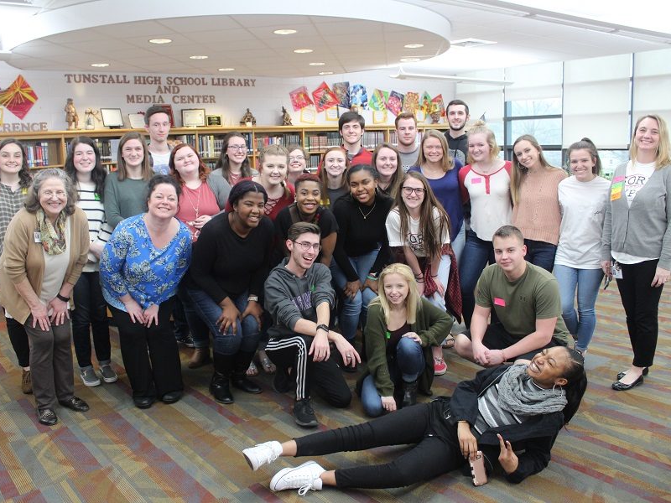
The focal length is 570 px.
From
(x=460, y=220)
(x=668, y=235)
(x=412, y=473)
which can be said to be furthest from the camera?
(x=460, y=220)

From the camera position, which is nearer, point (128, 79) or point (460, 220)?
point (460, 220)

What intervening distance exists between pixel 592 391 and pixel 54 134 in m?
6.08

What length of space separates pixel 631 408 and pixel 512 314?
2.92ft

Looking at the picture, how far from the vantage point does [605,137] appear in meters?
9.41

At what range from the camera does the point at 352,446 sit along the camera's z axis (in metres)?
2.43

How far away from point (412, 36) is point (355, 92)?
4.79 meters

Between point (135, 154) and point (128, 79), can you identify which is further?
point (128, 79)

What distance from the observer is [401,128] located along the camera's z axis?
4.34 m

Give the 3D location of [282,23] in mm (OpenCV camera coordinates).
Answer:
(-411, -1754, 4399)

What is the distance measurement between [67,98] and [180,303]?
13.8ft

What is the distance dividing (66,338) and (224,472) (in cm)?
121

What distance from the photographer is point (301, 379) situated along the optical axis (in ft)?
9.98

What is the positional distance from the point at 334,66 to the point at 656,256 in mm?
5150

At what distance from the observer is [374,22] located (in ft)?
14.7

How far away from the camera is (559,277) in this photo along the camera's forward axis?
3421 millimetres

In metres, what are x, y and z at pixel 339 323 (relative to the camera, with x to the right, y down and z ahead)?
(0.03, 0.48, 3.86)

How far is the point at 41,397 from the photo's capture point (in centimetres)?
308

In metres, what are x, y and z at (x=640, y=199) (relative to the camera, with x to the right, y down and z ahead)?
(1.65, -0.28, 3.12)

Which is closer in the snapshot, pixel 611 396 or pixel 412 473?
pixel 412 473

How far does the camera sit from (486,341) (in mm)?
3084

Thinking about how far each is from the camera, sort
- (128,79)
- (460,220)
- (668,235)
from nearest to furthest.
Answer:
(668,235) → (460,220) → (128,79)

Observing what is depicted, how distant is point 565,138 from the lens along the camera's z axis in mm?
9961
